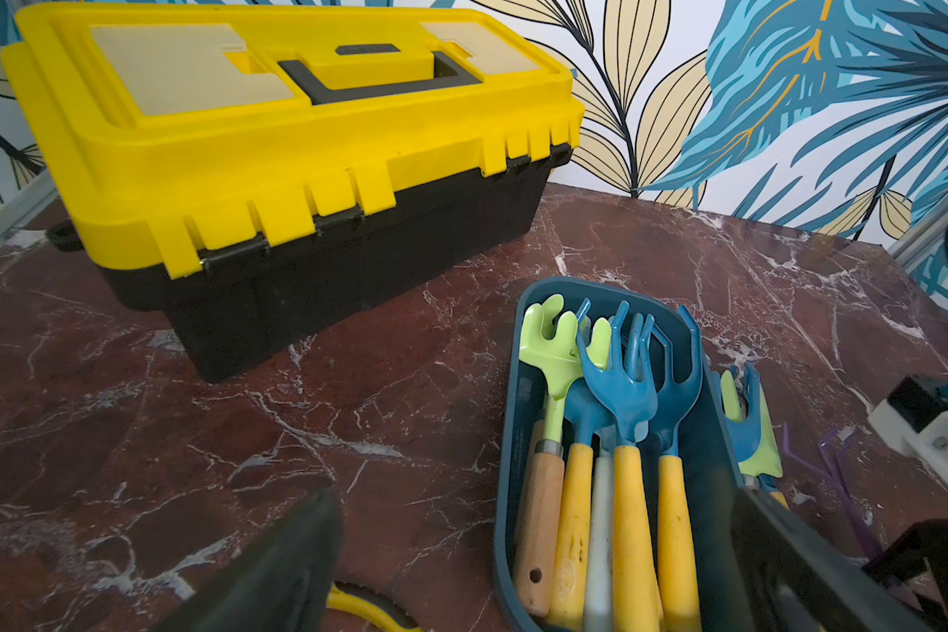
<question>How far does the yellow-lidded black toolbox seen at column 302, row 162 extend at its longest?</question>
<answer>339 mm</answer>
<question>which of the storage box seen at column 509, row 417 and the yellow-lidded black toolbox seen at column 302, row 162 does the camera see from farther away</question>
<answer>the storage box</answer>
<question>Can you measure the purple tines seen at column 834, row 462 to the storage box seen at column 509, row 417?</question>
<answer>343 mm</answer>
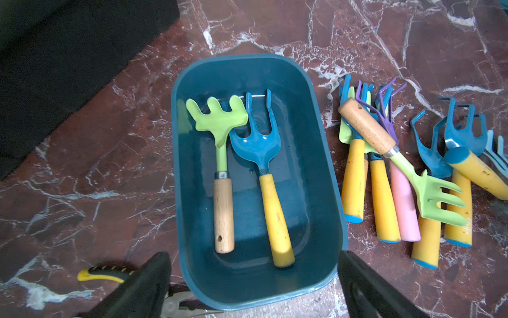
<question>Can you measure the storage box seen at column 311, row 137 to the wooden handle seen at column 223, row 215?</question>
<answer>137 mm</answer>
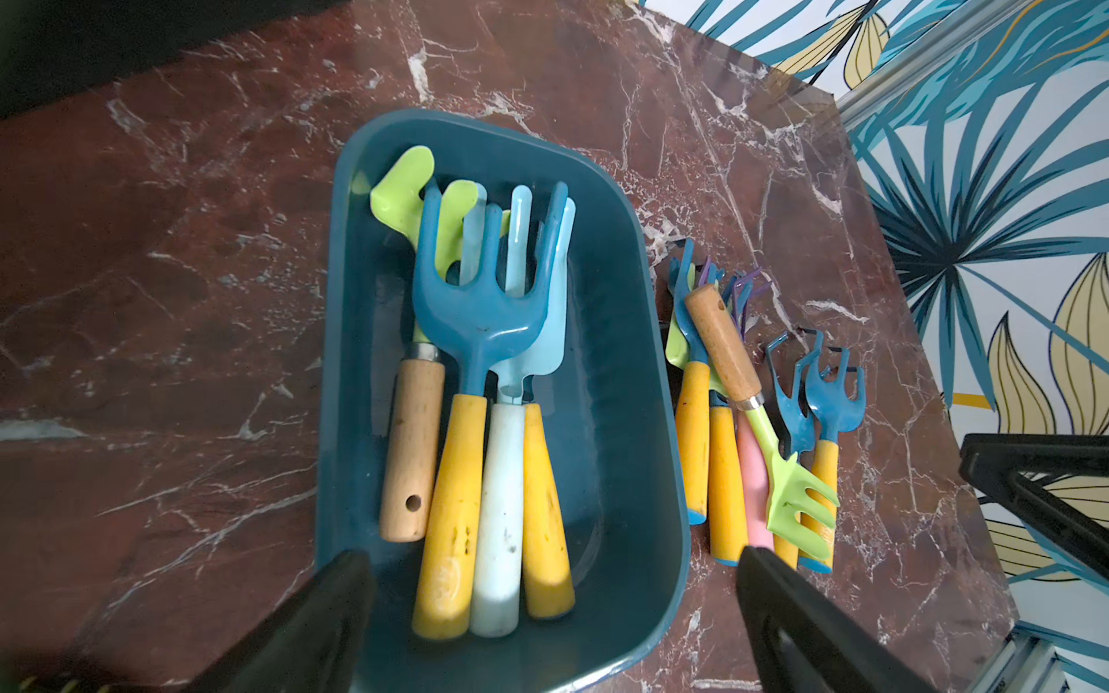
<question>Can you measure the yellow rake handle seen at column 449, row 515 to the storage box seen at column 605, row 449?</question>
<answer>110 mm</answer>
